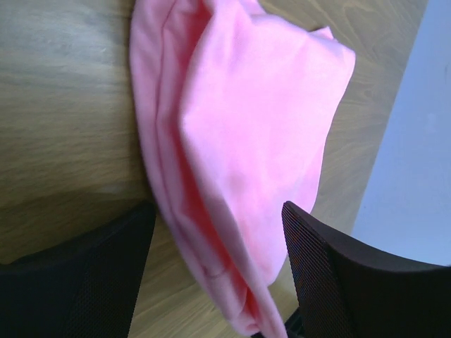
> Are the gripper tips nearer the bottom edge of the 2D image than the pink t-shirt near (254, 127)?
Yes.
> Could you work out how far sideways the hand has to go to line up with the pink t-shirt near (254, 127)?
2.3 cm to the right.
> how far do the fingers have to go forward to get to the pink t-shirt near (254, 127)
5.0 cm.
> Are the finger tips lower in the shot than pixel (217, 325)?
No.
